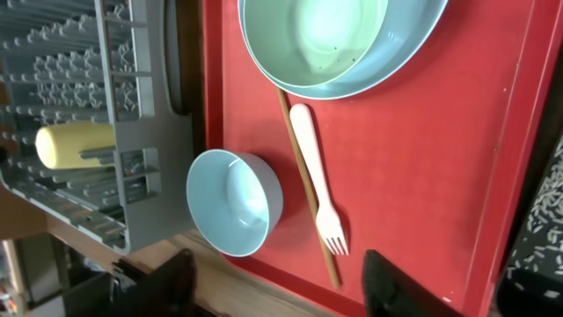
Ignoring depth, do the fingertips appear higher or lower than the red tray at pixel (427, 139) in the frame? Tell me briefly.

In the frame, the fingertips appear lower than the red tray at pixel (427, 139).

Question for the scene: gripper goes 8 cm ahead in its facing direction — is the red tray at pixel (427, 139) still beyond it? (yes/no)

yes

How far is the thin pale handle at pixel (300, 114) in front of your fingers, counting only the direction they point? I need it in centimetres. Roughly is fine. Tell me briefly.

Around 20 cm forward.

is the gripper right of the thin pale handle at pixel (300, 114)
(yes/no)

no

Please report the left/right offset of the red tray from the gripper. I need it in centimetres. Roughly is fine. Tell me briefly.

From here, 12 cm right.

